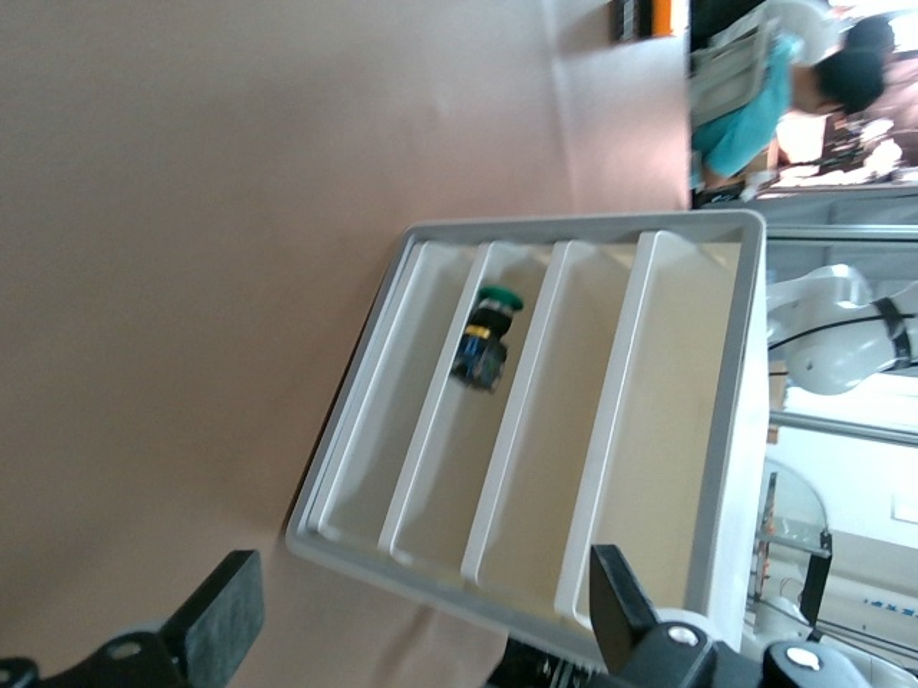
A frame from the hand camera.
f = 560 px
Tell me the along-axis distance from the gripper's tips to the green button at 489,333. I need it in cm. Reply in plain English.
For the fingertips to be even with the green button at 489,333, the arm must advance 26 centimetres.
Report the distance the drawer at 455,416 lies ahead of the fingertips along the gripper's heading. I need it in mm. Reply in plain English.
The fingertips would come level with the drawer at 455,416 after a forward move of 258 millimetres.
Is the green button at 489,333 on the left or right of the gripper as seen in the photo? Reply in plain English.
Aligning the TCP with the green button at 489,333 requires a shift to the right.
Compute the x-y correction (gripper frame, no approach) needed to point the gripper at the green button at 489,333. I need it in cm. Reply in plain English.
In gripper coordinates, pointing the fingers straight at the green button at 489,333 calls for a shift of 3 centimetres right and 5 centimetres up.
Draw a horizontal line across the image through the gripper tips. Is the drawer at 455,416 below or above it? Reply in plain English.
In the image, the drawer at 455,416 is above the gripper tips.
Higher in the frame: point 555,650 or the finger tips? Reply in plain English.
In the frame, the finger tips appear higher than point 555,650.
